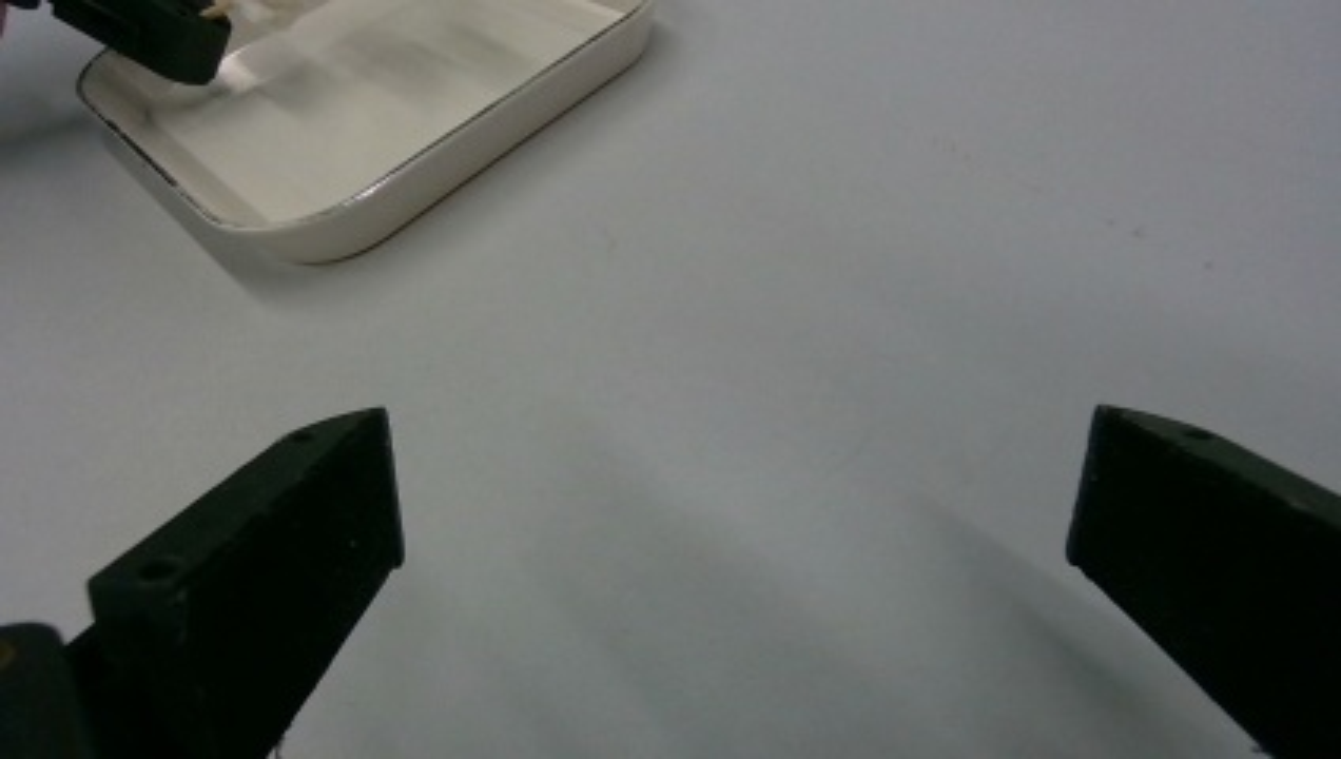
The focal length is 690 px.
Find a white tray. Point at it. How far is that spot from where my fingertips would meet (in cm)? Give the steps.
Where the fingertips would meet: pixel (723, 419), depth ≈ 11.2 cm
White tray: pixel (371, 102), depth ≈ 21.6 cm
Ahead = object depth - fingertip depth = 21.6 - 11.2 = 10.4 cm
Right of the fingertips ≈ -10.3 cm
Down from the fingertips ≈ -9.4 cm
Total distance = √(ahead² + right² + down²) = √(10.4² + (-10.3)² + (-9.4)²) = 17.4 cm
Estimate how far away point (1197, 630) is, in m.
0.07
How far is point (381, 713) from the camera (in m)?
0.11
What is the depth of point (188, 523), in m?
0.06
